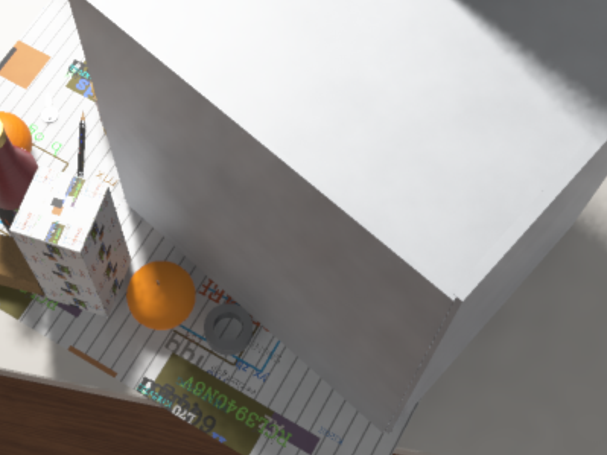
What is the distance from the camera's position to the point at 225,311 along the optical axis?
3.549 feet

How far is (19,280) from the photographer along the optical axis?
3.509 ft

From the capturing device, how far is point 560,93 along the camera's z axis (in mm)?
741

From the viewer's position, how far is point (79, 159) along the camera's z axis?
1158mm

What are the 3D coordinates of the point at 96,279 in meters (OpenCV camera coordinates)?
(-0.205, 0.052, 1.000)

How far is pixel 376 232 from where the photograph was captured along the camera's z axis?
69.3 centimetres

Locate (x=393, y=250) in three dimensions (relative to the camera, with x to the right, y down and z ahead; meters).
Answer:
(0.060, 0.015, 0.688)

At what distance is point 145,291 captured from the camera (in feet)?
3.40

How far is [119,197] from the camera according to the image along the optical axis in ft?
3.77

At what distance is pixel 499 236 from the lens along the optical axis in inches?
27.37

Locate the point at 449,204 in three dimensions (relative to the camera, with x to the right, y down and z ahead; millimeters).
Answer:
(99, -16, 703)

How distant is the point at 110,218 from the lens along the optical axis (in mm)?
983
